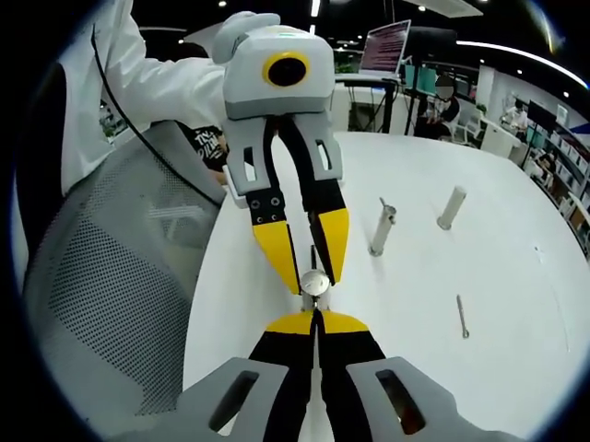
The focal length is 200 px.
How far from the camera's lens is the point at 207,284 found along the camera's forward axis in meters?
0.188

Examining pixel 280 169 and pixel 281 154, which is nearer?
pixel 280 169

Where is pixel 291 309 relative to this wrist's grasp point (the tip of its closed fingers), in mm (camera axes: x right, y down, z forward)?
(-18, 17, 45)

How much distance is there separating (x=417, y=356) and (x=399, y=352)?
1.9 cm

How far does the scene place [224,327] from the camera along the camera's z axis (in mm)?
155

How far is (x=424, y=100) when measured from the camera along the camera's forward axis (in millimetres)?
1572

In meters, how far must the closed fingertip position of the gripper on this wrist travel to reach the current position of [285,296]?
0.060

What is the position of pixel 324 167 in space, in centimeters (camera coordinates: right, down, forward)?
(1.2, -4.0, 13.1)

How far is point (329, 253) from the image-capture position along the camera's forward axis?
0.118 meters

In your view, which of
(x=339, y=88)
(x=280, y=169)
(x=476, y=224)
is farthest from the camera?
(x=339, y=88)

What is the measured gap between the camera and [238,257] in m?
0.214

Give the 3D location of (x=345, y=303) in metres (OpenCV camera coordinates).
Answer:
(0.036, 0.074, 0.172)

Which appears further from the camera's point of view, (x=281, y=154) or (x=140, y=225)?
(x=281, y=154)

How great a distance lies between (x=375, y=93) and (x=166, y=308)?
2.101 m

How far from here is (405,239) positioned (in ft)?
0.738

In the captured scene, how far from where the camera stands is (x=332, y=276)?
12.1cm

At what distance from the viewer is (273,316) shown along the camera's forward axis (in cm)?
16.5

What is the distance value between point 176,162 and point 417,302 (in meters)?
0.349

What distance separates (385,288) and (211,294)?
0.180 m

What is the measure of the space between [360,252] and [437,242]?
11.2 cm

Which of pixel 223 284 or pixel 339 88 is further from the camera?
pixel 339 88

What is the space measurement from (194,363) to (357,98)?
2119 mm

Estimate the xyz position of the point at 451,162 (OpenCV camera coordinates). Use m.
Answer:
(0.381, -0.167, 0.397)

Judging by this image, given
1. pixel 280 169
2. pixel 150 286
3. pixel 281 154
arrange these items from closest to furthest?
pixel 150 286 < pixel 280 169 < pixel 281 154

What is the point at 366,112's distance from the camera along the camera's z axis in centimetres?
182.5

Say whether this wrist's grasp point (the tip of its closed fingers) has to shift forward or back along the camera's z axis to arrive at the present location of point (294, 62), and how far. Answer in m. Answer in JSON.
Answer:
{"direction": "back", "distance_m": 0.043}

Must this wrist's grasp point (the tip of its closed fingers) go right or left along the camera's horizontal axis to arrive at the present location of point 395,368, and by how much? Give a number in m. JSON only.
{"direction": "right", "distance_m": 0.026}
